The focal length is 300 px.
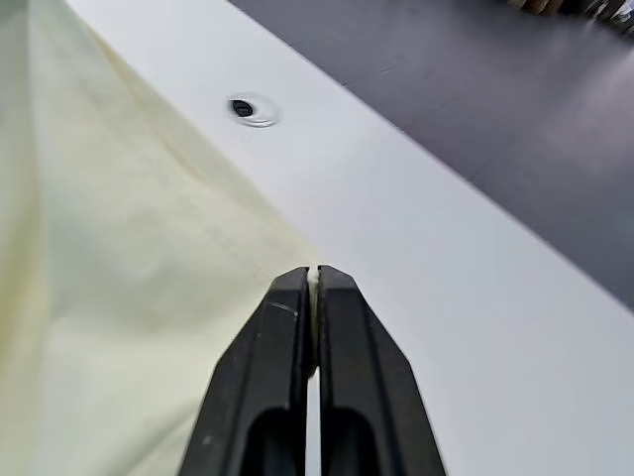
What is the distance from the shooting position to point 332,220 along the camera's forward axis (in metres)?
0.261

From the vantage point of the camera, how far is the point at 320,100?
358 mm

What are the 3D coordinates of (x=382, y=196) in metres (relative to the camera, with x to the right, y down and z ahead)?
(0.065, -0.057, 0.295)

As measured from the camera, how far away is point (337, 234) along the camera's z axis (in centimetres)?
25.4

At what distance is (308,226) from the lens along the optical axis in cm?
24.9

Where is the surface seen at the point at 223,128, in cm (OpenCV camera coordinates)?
(-8.9, -12.1, 28.9)

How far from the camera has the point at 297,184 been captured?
27.4 centimetres

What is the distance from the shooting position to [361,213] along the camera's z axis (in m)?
0.275

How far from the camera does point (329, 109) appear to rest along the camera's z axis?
1.161ft

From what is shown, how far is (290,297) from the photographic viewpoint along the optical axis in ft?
0.243

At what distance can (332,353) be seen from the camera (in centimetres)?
6.2

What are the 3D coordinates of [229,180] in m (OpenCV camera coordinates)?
(-0.070, -0.059, 0.242)
